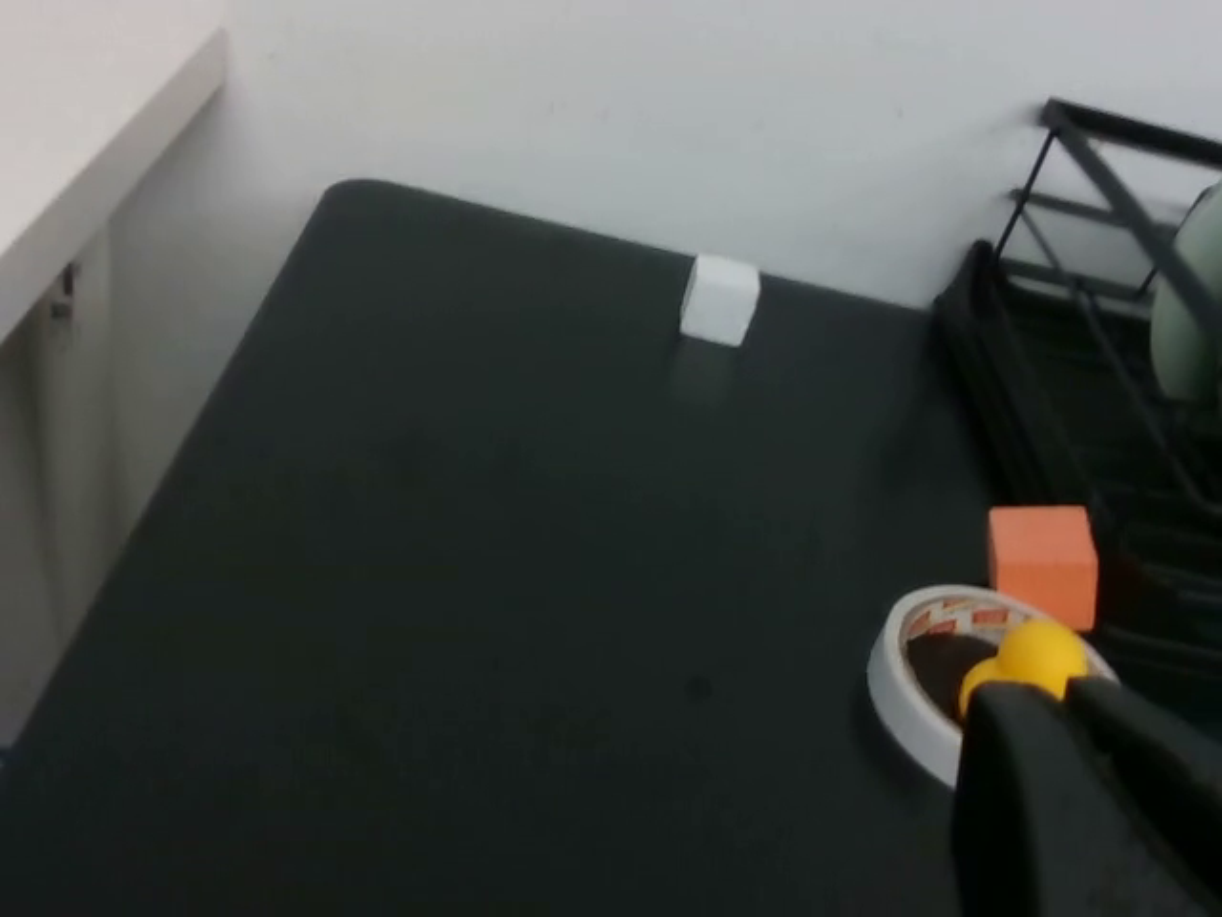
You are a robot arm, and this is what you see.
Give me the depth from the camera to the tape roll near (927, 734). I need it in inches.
16.2 in from the camera.
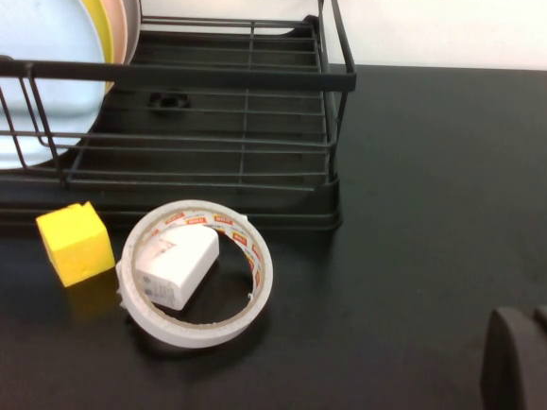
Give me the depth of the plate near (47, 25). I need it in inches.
17.1 in from the camera.
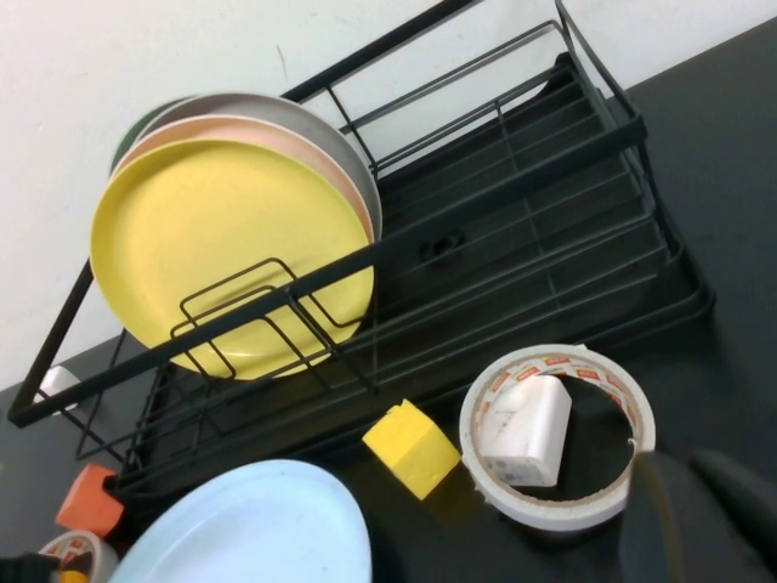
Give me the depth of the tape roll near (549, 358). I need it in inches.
15.7 in from the camera.
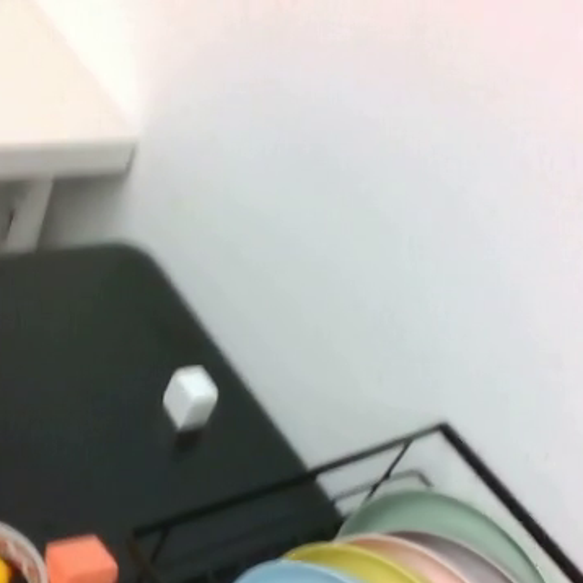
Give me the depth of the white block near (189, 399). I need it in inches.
31.7 in from the camera.
